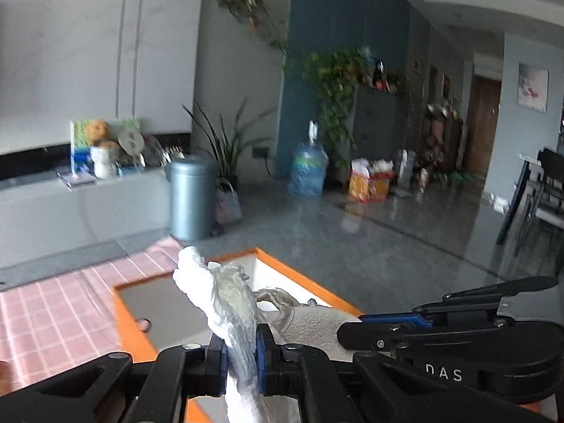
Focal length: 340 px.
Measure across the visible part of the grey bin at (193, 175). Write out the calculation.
True span ≈ 22.5 cm
Opposite edges: (170, 200), (215, 196)
Apparent span = sqrt((215 - 170)^2 + (200 - 196)^2) = 45 px
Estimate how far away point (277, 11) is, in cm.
192.0
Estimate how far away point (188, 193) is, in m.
1.58
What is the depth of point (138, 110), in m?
1.66
